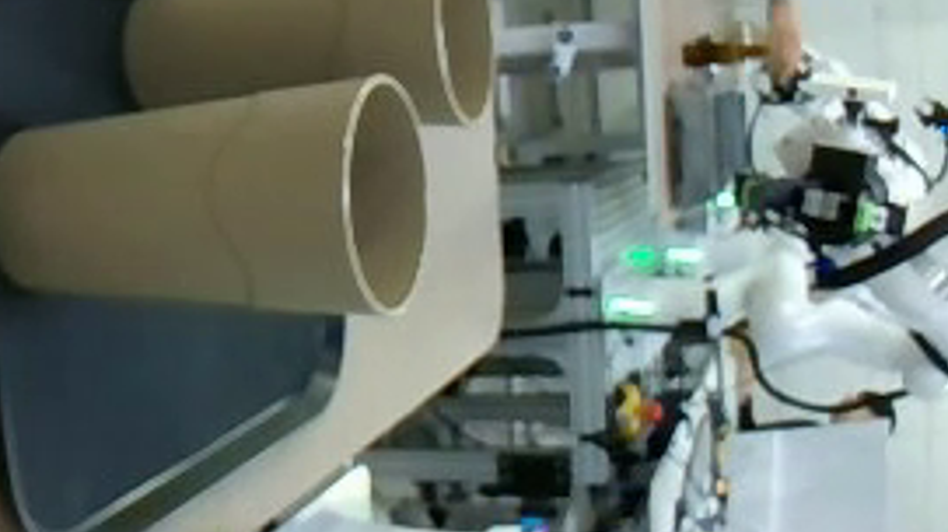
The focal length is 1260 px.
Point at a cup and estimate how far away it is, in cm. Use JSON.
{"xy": [400, 12], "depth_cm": 51.7}
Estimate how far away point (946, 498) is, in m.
4.443
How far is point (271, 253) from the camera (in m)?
0.429
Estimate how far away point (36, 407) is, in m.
0.515
